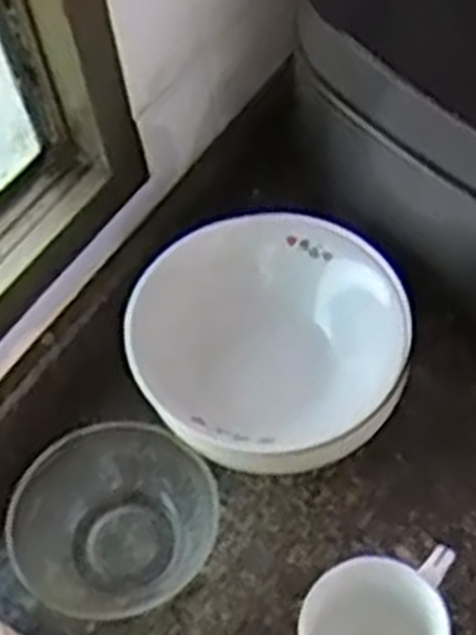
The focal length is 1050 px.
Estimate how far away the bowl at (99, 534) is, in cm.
65.3
